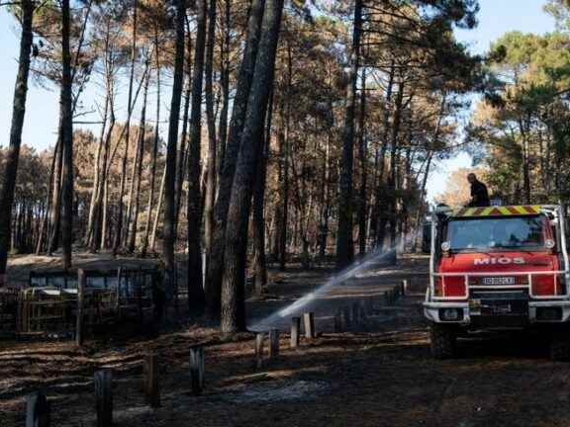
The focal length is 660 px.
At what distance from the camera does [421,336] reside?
14.1 m

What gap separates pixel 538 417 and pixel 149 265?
25323 mm

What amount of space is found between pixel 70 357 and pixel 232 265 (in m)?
3.55

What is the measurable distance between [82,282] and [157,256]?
25582 mm

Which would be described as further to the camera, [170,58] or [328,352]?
[170,58]

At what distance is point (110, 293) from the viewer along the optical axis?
1578cm

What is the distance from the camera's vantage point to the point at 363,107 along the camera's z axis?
115 ft

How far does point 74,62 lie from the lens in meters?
35.6

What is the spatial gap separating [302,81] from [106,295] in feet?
84.5

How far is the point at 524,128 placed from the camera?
5627 centimetres

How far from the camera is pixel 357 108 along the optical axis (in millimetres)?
42250

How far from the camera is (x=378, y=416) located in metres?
7.40

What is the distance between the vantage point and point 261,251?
2471cm

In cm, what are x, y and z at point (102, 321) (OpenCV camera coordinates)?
(-422, 250, 1545)

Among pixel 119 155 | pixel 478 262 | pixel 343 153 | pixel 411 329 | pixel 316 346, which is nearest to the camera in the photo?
pixel 478 262

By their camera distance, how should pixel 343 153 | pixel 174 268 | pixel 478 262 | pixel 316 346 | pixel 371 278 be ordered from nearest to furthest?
pixel 478 262, pixel 316 346, pixel 174 268, pixel 343 153, pixel 371 278

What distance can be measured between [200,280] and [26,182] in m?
58.8

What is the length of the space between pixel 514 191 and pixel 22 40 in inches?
2112

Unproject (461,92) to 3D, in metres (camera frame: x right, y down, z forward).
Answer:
(8.26, -5.67, 30.90)

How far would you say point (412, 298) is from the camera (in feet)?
77.5

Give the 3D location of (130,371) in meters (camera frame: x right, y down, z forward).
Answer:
(-2.56, 2.61, 11.04)

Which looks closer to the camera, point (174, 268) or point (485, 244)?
point (485, 244)

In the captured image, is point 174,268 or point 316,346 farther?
point 174,268
